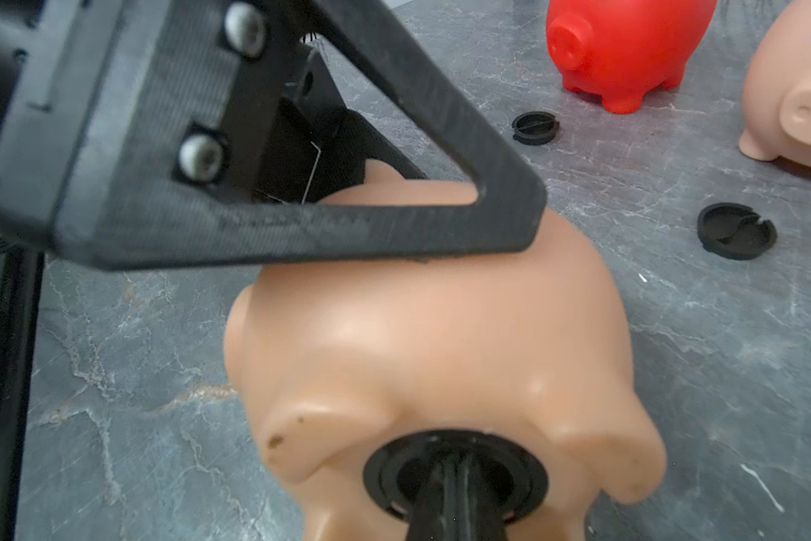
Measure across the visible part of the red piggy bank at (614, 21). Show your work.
True size ~ 10.9 cm
Edges: (546, 21), (710, 21)
Size in the image = 710 - 546 = 164 px
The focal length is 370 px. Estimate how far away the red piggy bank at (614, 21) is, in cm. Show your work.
Depth = focal length * true size / size in the image = 370 * 10.9 / 164 = 24.6 cm
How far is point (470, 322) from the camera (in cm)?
7.5
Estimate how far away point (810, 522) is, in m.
0.126
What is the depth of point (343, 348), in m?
0.074
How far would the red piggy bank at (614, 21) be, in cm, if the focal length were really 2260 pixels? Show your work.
Depth = focal length * true size / size in the image = 2260 * 10.9 / 164 = 150.2 cm
